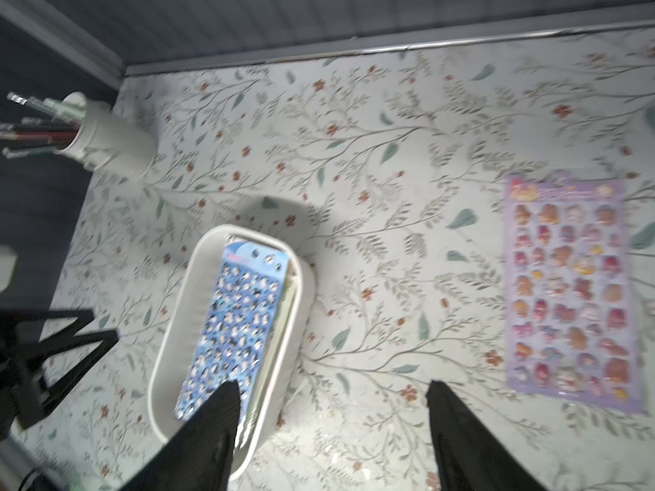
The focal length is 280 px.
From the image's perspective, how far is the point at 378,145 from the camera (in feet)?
1.17

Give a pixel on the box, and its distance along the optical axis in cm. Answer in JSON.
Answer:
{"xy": [180, 323], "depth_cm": 35.1}

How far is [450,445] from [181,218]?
49.2cm

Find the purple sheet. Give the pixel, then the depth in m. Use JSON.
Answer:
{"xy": [570, 293], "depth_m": 0.253}

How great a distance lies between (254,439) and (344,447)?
0.10 m

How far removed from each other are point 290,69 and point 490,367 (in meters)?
0.47

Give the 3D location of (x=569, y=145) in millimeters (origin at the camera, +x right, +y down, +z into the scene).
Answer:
(249, -96, 273)

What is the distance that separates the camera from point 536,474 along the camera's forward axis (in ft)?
0.79

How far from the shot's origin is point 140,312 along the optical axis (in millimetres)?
471

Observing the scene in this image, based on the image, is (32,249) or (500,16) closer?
(500,16)

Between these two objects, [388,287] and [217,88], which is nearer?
[388,287]

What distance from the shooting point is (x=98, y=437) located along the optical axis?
45.6 cm

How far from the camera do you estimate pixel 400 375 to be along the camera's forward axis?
298 mm

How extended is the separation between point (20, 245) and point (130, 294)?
31.4cm

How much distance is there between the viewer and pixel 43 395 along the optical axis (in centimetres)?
24.3

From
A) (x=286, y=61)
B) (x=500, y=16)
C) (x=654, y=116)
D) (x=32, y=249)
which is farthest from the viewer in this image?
(x=32, y=249)

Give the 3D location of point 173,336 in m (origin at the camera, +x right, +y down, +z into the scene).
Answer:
(-0.189, 0.105, 0.348)

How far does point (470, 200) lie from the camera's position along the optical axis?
30.1 centimetres

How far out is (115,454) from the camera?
43.6 centimetres
